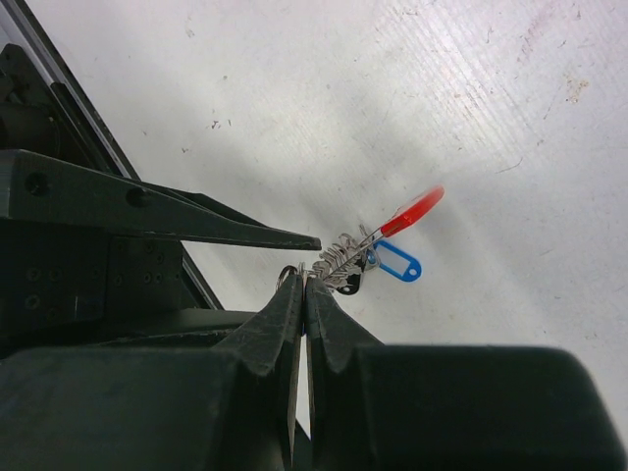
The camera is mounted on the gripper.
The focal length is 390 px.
depth at the spot at pixel 622,320: 28 centimeters
Euclidean the spot at pixel 559,431–the spot at pixel 116,84: 45 centimeters
deeper of the spot at pixel 572,240 and the spot at pixel 262,236: The spot at pixel 572,240
the spot at pixel 600,166 z-depth: 26 centimeters
the spot at pixel 622,320 ↔ the spot at pixel 572,240 distance: 7 centimeters
